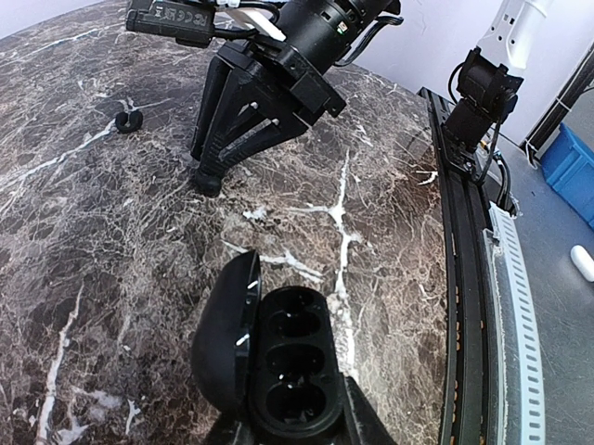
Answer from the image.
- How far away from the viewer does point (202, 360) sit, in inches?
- 2.7in.
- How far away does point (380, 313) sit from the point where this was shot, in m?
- 0.210m.
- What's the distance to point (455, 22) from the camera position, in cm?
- 48.1cm.
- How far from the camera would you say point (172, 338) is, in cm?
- 15.9cm.
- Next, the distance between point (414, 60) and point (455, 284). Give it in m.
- 0.514m.
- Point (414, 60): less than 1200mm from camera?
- Yes.
